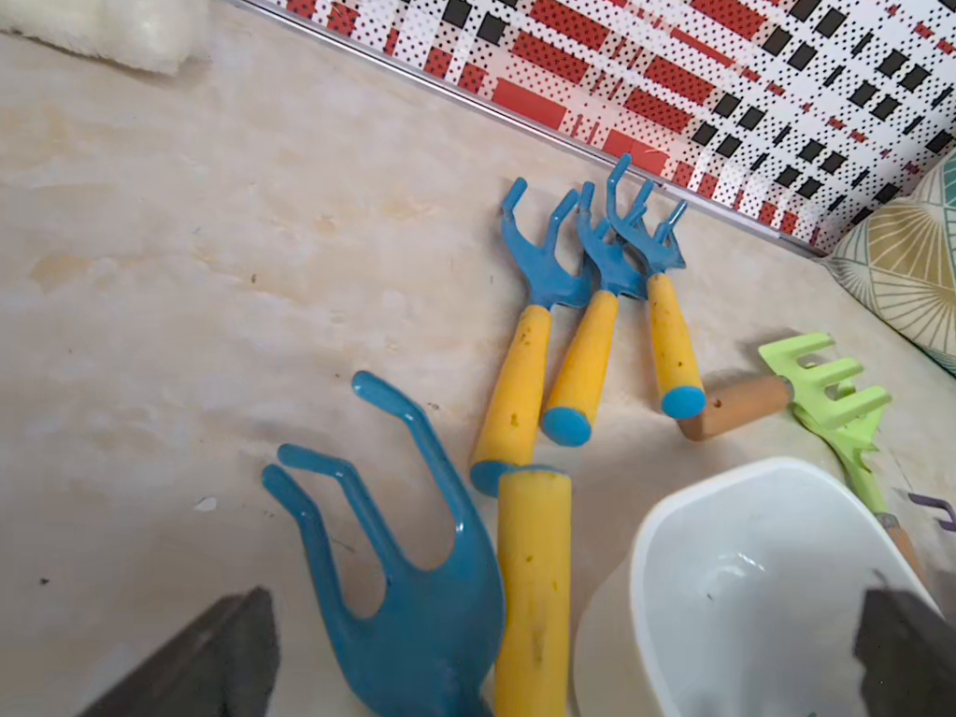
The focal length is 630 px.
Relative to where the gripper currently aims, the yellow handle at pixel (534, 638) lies 0.3in to the left and 3.5in down.
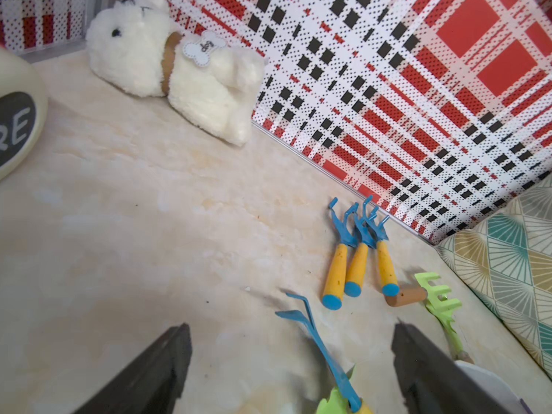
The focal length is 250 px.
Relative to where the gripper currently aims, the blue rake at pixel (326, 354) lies 1.4in to the right and 5.9in down.
